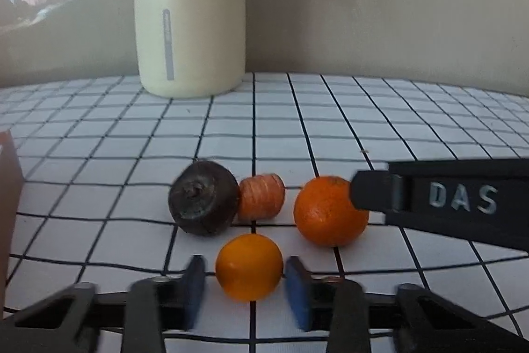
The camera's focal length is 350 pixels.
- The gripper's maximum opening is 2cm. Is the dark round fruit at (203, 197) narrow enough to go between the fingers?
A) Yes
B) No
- B)
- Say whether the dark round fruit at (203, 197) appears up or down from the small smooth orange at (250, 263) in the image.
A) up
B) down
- A)
